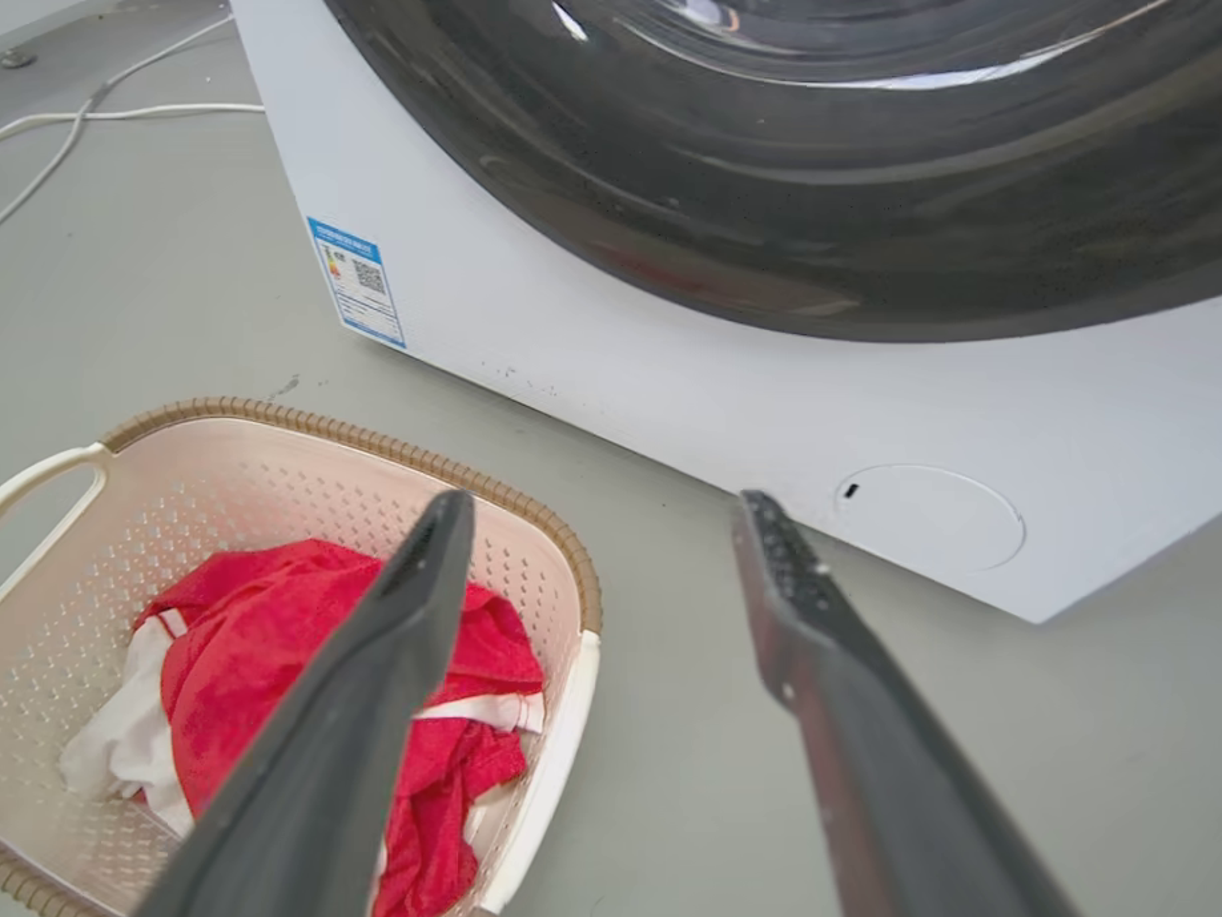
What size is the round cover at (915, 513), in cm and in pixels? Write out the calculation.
Physical size ≈ 12.0 cm
Opposite edges: (841, 484), (1016, 553)
Size in the image = √((1016 − 841)² + (553 − 484)²) = 188 px
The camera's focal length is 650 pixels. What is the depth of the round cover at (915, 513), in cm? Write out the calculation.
Depth = focal length × physical size / size in the image = 650 × 12.0 / 188 = 41.5 cm
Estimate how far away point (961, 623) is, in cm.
49.8
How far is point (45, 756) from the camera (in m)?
0.349
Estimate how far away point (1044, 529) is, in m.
0.396
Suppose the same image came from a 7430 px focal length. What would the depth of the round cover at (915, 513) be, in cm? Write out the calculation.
Depth = focal length × physical size / size in the image = 7430 × 12.0 / 188 = 474.3 cm
